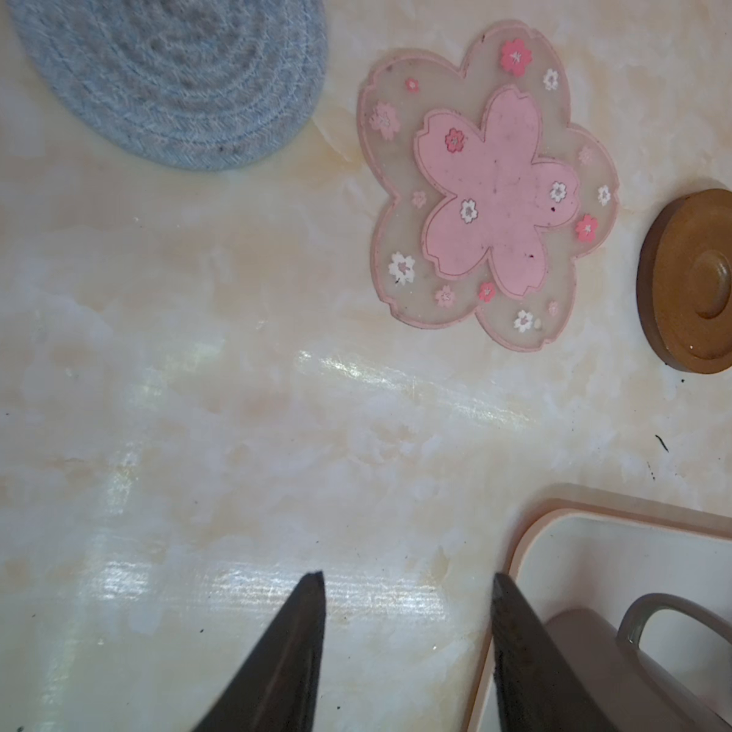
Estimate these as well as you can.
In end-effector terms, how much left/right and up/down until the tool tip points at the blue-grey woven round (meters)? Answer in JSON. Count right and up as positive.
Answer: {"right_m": -0.083, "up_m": 0.107}
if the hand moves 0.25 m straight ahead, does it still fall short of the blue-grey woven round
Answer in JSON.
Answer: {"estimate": false}
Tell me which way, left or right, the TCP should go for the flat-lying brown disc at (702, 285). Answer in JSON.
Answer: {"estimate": "right"}
